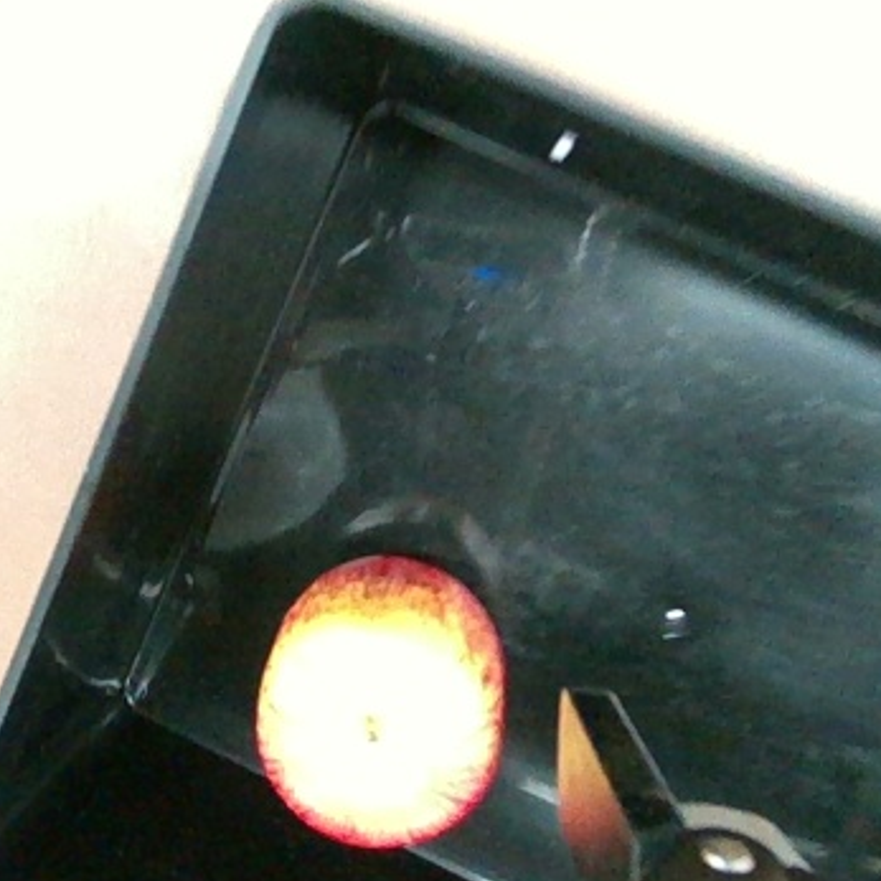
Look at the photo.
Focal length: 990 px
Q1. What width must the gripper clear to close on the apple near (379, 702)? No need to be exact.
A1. About 67 millimeters across.

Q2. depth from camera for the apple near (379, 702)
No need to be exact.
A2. Roughly 257 millimeters.

